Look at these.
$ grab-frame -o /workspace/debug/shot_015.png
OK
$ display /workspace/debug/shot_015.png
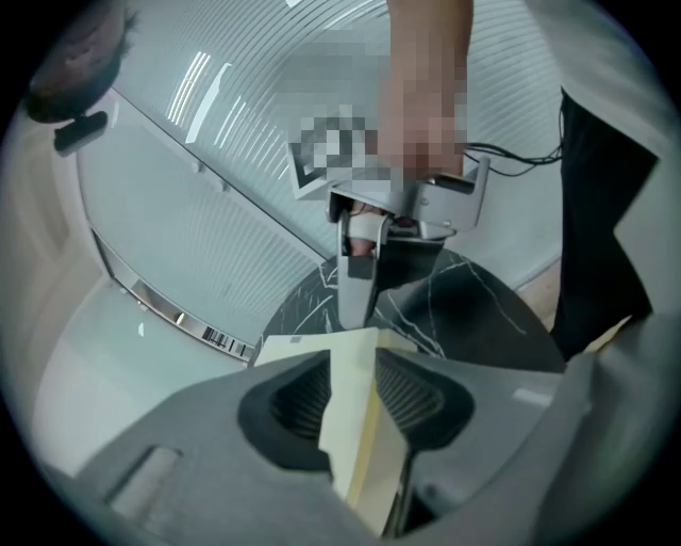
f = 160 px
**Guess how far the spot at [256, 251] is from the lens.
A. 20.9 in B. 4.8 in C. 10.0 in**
A

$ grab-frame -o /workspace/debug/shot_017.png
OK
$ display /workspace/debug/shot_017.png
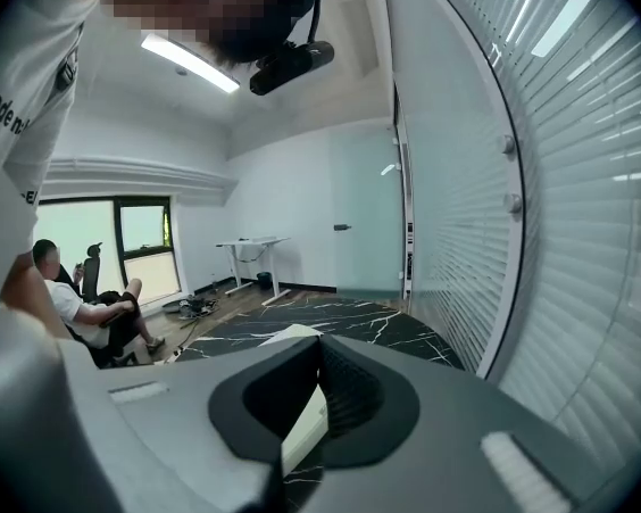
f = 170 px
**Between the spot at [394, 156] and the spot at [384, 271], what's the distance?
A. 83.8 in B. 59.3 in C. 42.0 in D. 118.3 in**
B

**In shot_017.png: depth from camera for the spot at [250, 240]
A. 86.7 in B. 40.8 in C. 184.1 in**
A

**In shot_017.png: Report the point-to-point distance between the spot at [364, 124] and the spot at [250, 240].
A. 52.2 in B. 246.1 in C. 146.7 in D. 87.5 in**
D

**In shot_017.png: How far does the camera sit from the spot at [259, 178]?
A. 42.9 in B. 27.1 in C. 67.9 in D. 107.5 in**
D

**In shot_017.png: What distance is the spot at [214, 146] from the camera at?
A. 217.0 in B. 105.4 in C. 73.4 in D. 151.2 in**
B

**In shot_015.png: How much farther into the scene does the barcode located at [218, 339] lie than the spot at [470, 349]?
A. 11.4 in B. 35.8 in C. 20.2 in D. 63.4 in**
D

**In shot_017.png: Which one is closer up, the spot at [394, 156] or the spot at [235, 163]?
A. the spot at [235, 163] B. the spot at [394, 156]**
B

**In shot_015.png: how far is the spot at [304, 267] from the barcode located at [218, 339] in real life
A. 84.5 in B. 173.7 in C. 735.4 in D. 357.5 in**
A

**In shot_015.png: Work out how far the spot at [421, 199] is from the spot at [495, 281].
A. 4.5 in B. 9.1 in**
A

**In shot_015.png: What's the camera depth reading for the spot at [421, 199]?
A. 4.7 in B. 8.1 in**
A

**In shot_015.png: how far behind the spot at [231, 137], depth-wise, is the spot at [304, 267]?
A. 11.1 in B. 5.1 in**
A

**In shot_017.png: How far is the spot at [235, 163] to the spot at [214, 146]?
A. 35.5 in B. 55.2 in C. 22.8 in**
C

